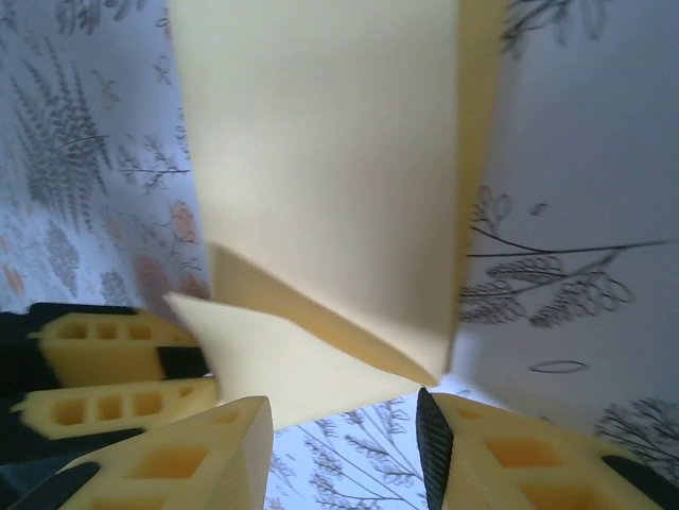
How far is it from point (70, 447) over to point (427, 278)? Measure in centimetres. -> about 11.3 centimetres
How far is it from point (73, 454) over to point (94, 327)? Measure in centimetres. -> about 5.6 centimetres
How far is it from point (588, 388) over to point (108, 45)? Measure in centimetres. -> about 19.3 centimetres
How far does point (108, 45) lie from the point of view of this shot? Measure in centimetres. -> about 16.0 centimetres
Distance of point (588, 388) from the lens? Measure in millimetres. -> about 82 millimetres
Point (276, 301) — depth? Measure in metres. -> about 0.138 metres
